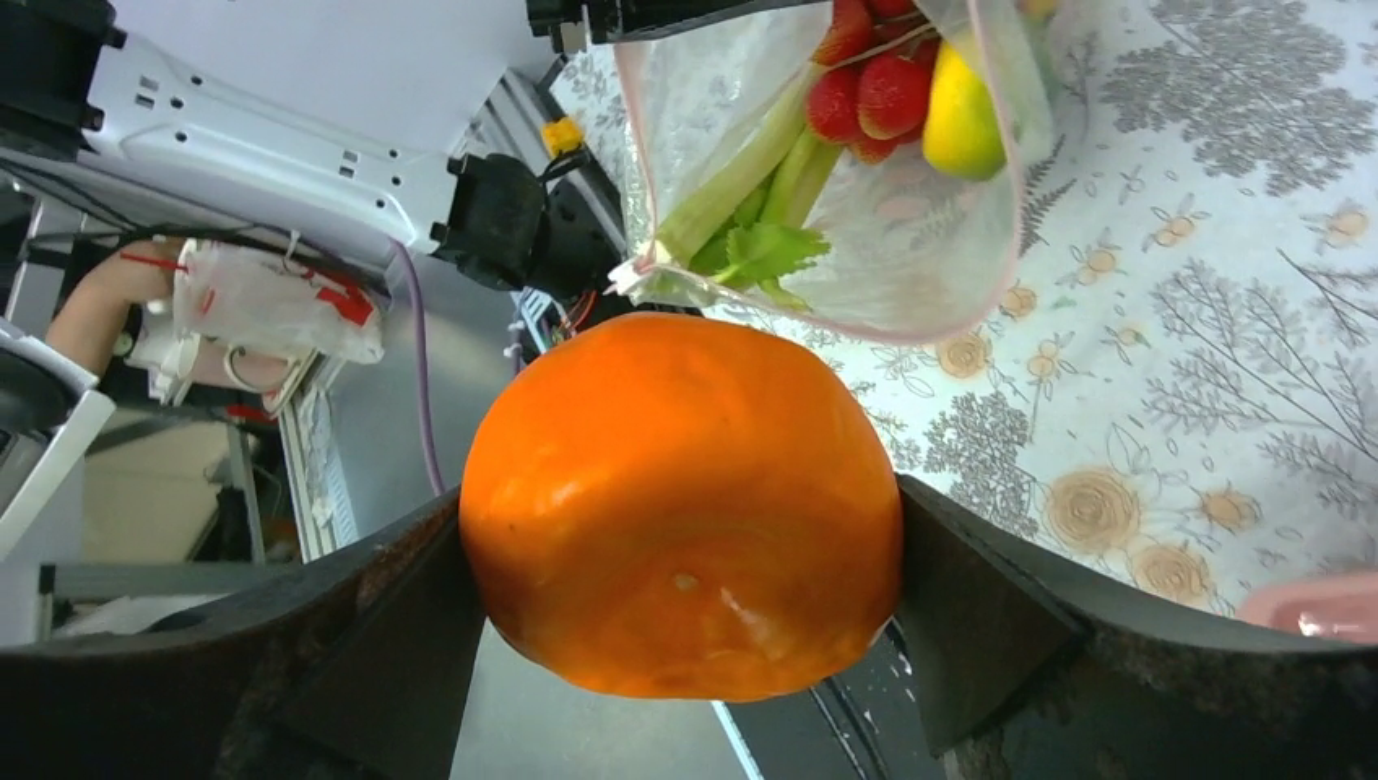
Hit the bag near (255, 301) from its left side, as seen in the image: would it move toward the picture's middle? yes
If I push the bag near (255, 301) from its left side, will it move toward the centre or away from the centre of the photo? toward the centre
